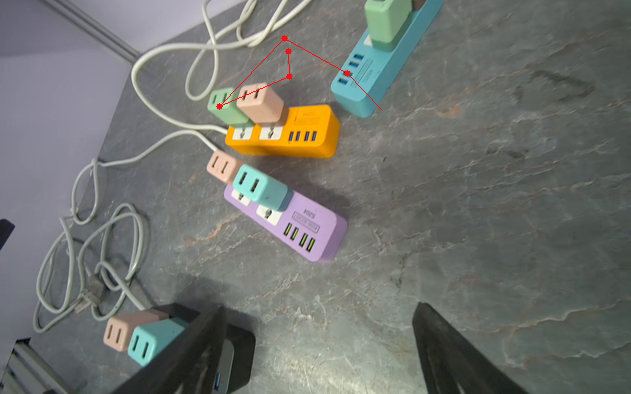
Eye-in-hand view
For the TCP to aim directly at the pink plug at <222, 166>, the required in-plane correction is 9.8 centimetres to the left and 0.3 centimetres up.
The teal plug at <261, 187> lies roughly 12.8 centimetres from the fingertips.
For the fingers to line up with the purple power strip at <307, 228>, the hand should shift 0.8 centimetres to the left.
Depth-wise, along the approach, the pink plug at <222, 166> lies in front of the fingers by 15.7 centimetres.
